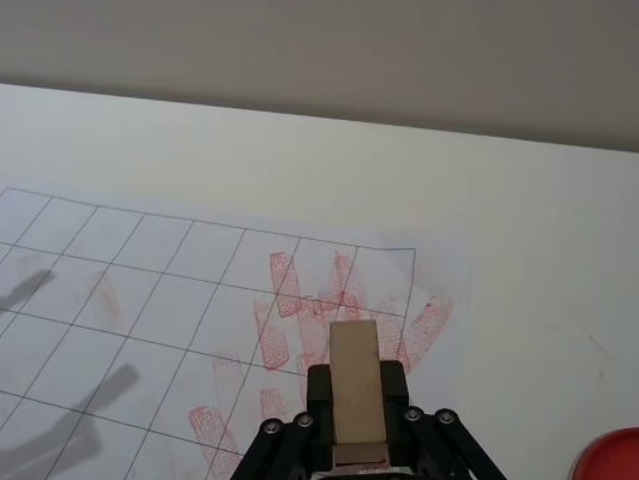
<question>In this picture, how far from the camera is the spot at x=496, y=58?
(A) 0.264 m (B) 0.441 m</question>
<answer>(A) 0.264 m</answer>
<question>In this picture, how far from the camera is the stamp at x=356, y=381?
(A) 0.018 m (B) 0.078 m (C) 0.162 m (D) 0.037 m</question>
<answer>(C) 0.162 m</answer>
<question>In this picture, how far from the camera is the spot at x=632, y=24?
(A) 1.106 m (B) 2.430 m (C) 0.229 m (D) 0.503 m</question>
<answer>(C) 0.229 m</answer>
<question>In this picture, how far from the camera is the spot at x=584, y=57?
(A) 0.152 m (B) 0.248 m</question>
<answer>(B) 0.248 m</answer>
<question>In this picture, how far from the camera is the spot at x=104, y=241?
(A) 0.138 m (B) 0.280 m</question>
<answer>(B) 0.280 m</answer>
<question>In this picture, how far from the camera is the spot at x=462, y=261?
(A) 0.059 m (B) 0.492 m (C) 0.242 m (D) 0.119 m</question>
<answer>(C) 0.242 m</answer>
